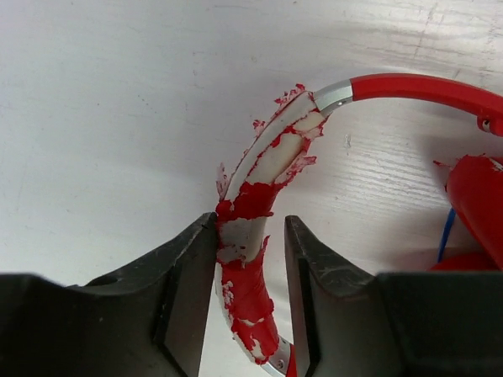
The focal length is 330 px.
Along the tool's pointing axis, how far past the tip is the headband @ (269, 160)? Around 0.8 centimeters
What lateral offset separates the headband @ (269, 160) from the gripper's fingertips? Right 0.8 centimeters
